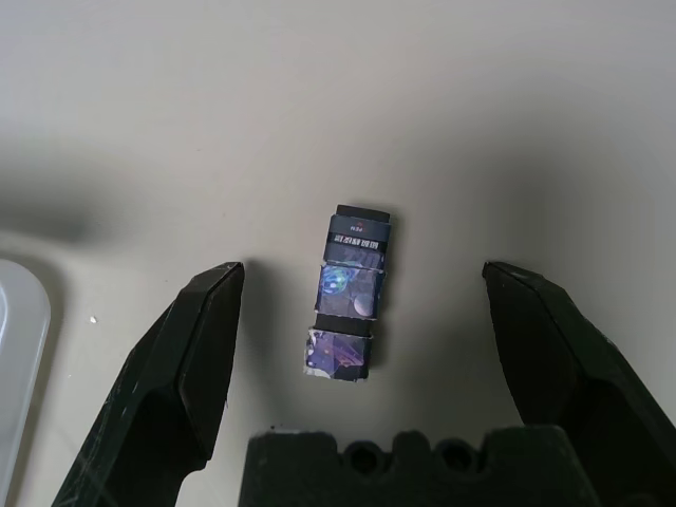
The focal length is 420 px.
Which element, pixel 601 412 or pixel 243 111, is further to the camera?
pixel 243 111

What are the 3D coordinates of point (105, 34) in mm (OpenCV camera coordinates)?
(-76, -73, 137)

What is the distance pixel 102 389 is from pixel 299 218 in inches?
3.10

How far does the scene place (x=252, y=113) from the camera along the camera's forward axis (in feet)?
0.432

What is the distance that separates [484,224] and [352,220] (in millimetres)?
42

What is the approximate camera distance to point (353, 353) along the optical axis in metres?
0.112

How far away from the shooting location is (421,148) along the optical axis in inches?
5.06

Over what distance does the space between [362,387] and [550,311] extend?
0.058 meters

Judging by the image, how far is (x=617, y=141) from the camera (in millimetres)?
126

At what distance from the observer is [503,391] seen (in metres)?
0.121

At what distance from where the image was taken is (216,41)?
0.134 m

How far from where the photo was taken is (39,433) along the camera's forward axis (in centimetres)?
12.4

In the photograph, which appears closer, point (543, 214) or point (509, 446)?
point (509, 446)

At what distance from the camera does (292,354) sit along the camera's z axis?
0.126 meters

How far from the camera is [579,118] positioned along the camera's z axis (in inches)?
5.00

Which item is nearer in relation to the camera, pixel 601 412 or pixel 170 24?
pixel 601 412

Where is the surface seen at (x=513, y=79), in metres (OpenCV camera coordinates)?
(0.057, -0.054, 0.129)

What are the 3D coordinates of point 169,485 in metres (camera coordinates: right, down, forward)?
(-0.031, 0.044, 0.078)

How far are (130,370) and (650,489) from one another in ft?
0.294

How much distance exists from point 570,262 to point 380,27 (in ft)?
0.306

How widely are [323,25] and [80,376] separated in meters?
0.133
